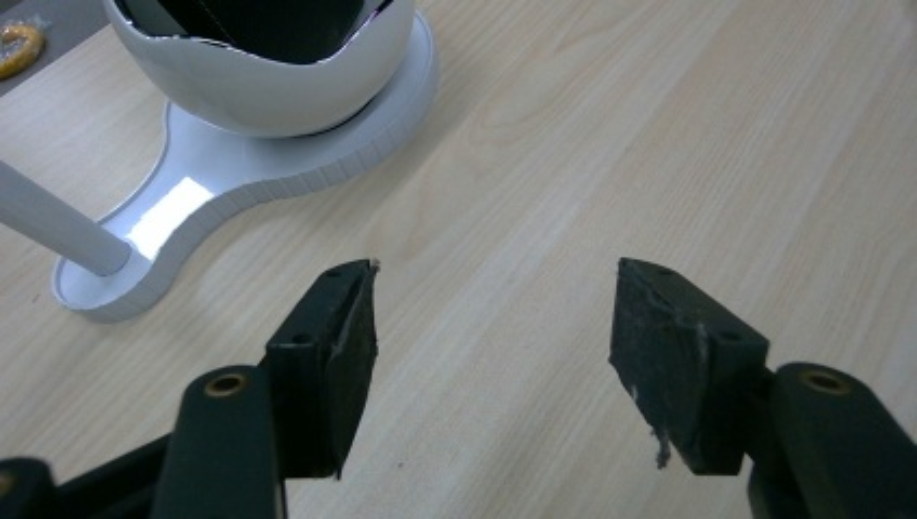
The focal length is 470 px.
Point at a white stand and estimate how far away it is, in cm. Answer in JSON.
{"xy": [223, 171], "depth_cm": 24.3}
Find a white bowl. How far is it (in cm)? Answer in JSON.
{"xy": [258, 96], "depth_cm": 19.2}
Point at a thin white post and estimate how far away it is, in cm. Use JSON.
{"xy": [35, 213], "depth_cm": 19.1}
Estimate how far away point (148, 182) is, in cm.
24.9
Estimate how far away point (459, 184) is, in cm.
23.2
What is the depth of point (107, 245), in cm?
21.9
